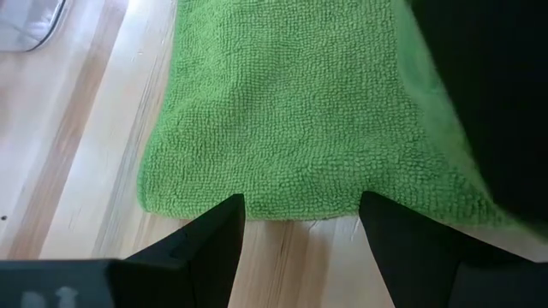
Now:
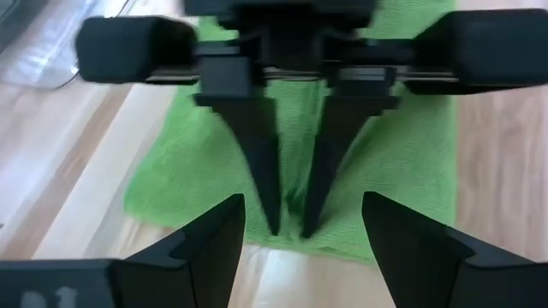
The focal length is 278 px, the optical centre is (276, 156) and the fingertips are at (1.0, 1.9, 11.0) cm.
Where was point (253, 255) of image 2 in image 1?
[313, 226]
